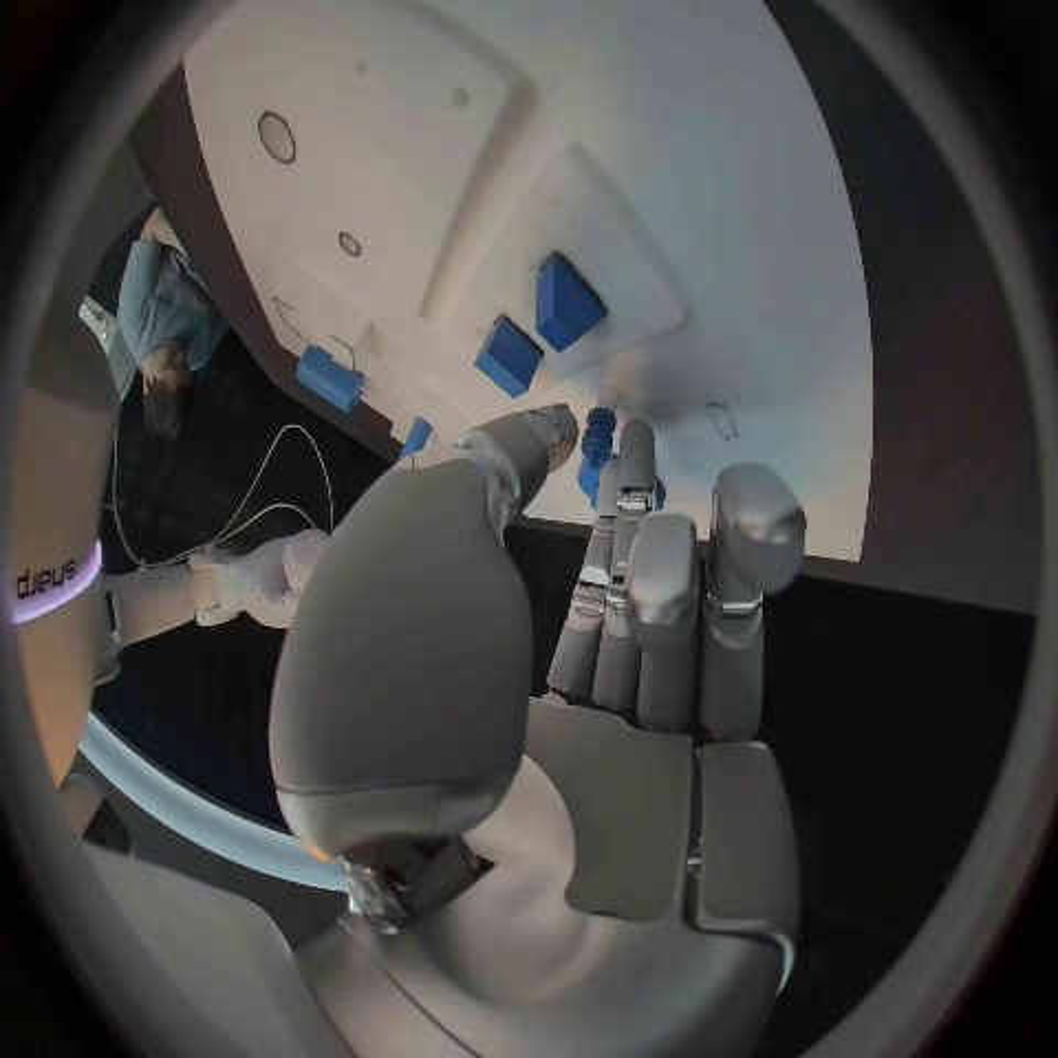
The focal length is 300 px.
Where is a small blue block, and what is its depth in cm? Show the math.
Pixel: (567, 307)
Endpoints: (538, 279), (585, 332)
Size in pixels = sqrt((585 - 538)^2 + (332 - 279)^2) = 71 px
Actual size ≈ 1.9 cm
Distance = focal length * actual size / size in pixels = 300 * 1.9 / 71 = 8.0 cm
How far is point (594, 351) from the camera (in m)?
0.10
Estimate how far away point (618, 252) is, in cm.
6.6
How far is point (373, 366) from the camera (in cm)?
20.8
